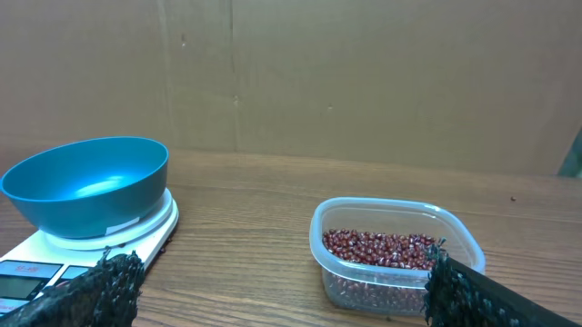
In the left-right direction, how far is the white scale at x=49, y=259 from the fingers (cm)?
left 25.7
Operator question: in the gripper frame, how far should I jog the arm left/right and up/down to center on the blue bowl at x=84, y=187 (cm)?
left 27.9, down 12.6
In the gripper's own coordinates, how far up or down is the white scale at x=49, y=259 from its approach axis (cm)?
down 15.4
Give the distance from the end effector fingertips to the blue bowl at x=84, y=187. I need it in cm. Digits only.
41.1
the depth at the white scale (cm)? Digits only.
31.4
